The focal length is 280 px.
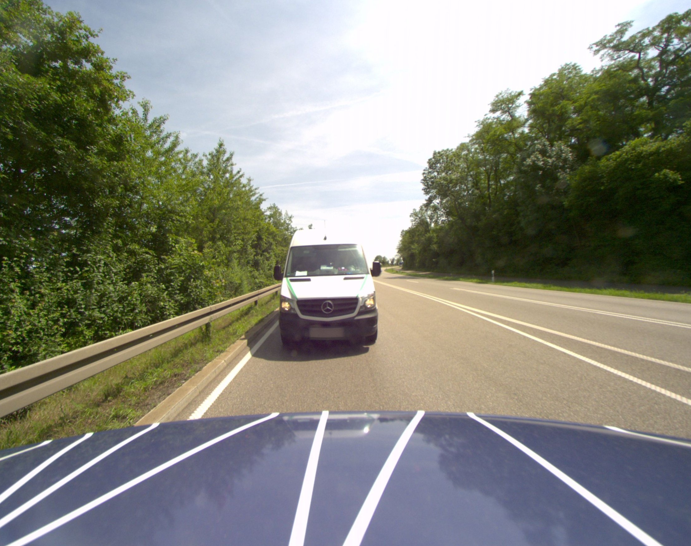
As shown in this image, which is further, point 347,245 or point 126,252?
point 126,252

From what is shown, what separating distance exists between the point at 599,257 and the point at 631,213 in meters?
6.22

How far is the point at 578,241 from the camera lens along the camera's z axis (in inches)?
1040

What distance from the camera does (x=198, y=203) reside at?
12.9 meters

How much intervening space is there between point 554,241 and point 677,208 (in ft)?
33.0

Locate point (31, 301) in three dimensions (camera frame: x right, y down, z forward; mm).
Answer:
(-5817, 533, 4816)

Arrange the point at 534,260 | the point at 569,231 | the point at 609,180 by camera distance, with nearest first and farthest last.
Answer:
the point at 609,180, the point at 569,231, the point at 534,260

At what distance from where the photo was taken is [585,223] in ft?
87.1

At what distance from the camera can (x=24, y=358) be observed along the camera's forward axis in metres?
4.02

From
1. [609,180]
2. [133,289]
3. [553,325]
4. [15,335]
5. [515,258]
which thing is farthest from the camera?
[515,258]

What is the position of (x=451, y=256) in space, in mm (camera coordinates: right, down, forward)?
(18577, -2974, 51968)

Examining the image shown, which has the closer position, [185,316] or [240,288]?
[185,316]

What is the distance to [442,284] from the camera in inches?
950

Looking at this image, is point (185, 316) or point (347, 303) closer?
point (347, 303)

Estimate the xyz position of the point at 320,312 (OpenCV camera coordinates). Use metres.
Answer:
(-0.45, 0.68, 4.86)

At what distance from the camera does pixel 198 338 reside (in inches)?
219

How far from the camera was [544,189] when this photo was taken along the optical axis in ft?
80.5

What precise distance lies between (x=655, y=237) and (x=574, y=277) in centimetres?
563

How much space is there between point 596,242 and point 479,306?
65.6ft

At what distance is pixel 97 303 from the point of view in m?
5.66

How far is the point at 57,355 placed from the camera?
186 inches

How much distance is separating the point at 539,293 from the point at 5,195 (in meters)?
19.3

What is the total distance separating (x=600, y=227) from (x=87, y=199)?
3006 centimetres
